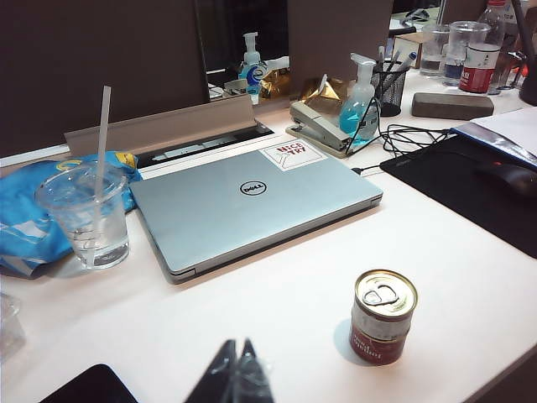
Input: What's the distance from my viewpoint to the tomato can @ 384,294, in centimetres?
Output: Looking through the camera, the tomato can @ 384,294 is about 33.8 cm away.
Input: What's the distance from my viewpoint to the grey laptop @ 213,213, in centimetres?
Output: Looking through the camera, the grey laptop @ 213,213 is about 52.2 cm away.
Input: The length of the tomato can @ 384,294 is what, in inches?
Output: The object referred to as the tomato can @ 384,294 is roughly 3.4 in long.
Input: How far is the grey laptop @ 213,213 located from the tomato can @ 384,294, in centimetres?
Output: The distance of the grey laptop @ 213,213 from the tomato can @ 384,294 is about 26.7 cm.
